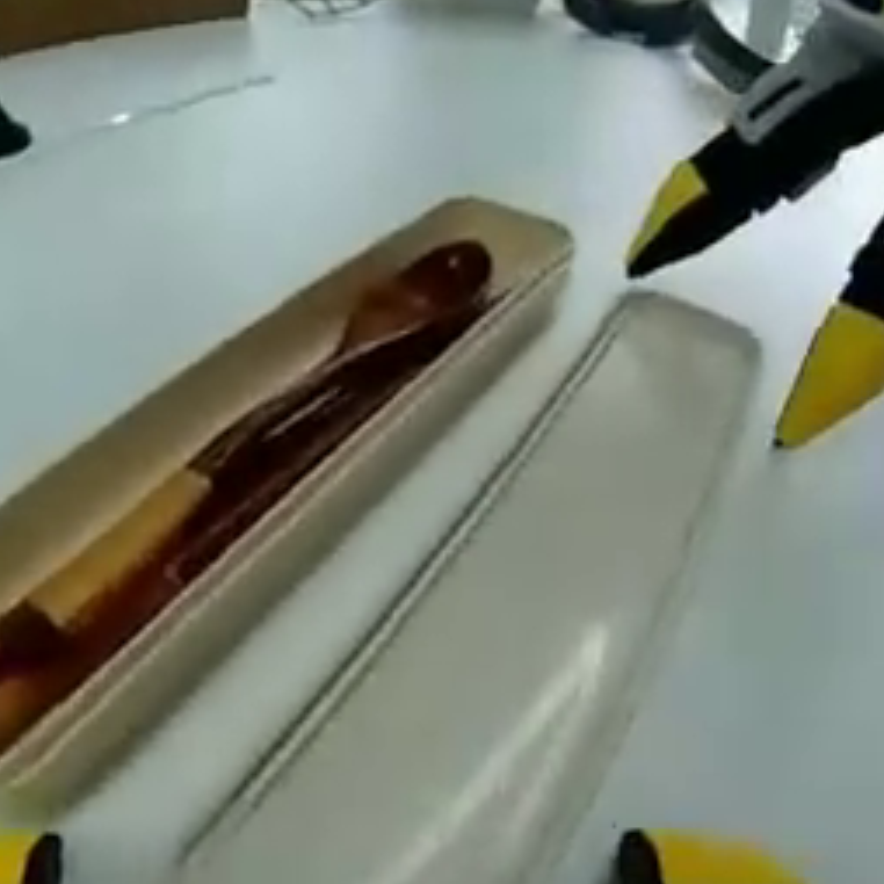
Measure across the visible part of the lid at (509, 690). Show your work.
Physical span ~ 5.6 cm
Opposite edges: (379, 615), (615, 751)
Span in pixels = sqrt((615 - 379)**2 + (751 - 615)**2) = 272 px
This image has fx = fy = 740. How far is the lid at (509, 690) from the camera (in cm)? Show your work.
Depth = focal length * physical span / span in pixels = 740 * 5.6 / 272 = 15.2 cm
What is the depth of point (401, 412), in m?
0.180
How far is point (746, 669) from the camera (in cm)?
14.6
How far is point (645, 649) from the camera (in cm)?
14.9
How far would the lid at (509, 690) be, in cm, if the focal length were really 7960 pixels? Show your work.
Depth = focal length * physical span / span in pixels = 7960 * 5.6 / 272 = 163.9 cm
